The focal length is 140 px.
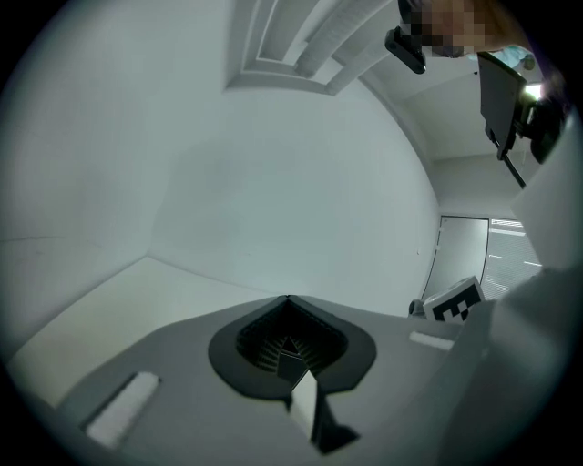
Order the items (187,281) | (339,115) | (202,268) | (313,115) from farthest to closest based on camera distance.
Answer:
1. (339,115)
2. (313,115)
3. (202,268)
4. (187,281)

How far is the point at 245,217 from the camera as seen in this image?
1.808ft

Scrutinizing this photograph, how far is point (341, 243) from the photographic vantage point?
2.526 ft

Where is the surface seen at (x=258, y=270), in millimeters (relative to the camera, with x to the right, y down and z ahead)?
(-148, 176, 593)

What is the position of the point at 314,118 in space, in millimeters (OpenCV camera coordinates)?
(130, -631, 634)

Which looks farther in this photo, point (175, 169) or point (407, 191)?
point (407, 191)

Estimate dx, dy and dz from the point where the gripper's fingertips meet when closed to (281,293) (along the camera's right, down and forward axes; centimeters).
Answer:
(-5.5, 25.5, 53.7)

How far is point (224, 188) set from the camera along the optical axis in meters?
0.506

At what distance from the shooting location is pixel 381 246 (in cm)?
94.8

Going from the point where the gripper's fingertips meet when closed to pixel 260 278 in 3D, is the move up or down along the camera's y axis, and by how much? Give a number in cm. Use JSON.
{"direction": "down", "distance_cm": 16.3}

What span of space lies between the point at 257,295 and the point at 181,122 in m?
0.815

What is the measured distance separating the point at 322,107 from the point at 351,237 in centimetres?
81.1

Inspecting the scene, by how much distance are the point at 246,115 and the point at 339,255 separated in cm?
87.2

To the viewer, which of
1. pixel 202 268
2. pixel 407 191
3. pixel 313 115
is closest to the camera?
pixel 202 268

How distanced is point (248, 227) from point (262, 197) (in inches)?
5.73

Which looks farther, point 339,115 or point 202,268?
point 339,115

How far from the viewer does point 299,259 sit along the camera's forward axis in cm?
66.9

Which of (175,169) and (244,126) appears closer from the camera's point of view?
(175,169)

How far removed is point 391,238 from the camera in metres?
1.005

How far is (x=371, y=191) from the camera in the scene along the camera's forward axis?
847 millimetres

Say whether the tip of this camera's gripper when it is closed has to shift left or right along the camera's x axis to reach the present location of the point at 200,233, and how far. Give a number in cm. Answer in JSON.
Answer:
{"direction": "left", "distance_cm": 36.5}

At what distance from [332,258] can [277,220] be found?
382 millimetres

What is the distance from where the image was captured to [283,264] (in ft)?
2.093

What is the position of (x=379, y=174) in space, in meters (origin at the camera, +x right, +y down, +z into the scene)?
(0.657, -0.430, 0.881)

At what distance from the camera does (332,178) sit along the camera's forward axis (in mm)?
708

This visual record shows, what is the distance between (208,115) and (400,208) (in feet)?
4.939

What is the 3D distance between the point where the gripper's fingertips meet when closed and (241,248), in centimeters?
49.6
